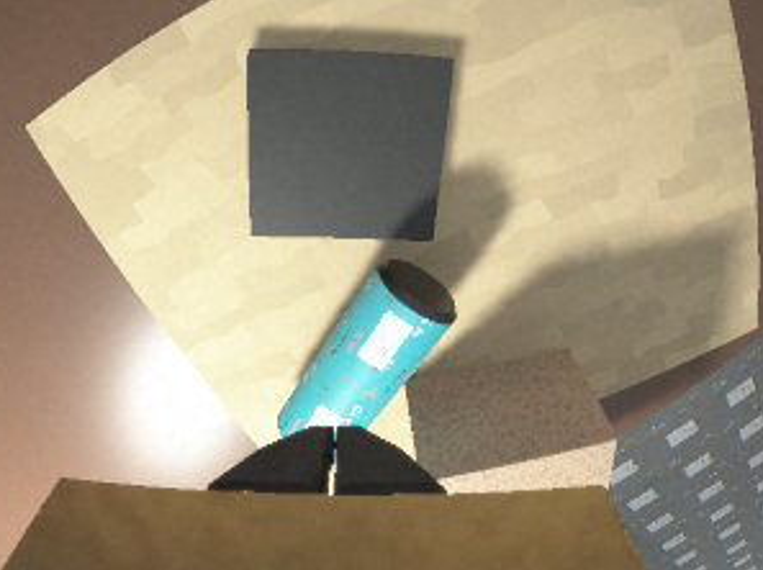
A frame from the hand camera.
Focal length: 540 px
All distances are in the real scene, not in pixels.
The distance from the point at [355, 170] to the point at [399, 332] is 3in.
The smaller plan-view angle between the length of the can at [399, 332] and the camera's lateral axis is 58 deg.
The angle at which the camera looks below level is 60 deg.
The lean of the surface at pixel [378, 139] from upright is 90 deg.
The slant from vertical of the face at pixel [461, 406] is 0 deg.
